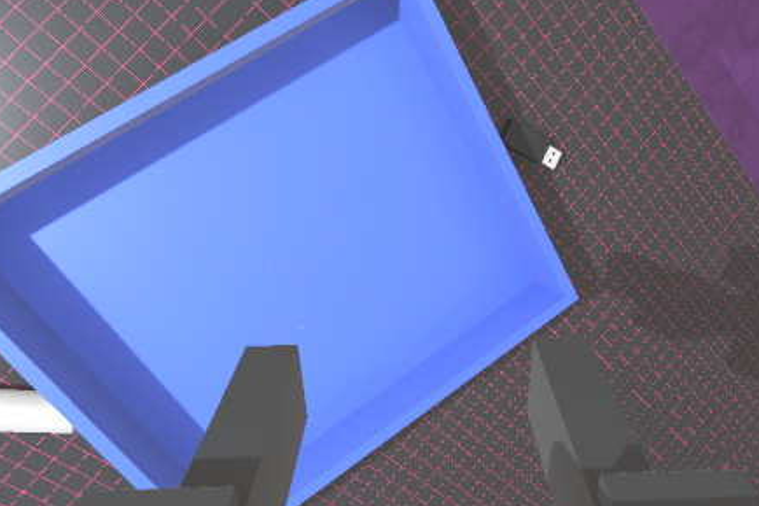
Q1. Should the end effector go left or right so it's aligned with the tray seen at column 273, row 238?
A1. left

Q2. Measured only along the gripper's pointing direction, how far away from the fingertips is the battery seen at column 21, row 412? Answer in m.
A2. 0.123 metres

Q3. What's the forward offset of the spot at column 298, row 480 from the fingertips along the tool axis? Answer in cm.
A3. 13.7 centimetres

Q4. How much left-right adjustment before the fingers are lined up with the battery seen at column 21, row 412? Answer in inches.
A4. 7.9 inches to the left

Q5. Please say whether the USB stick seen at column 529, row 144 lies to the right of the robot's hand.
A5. yes

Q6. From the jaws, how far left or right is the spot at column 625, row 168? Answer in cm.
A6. 15.3 centimetres to the right

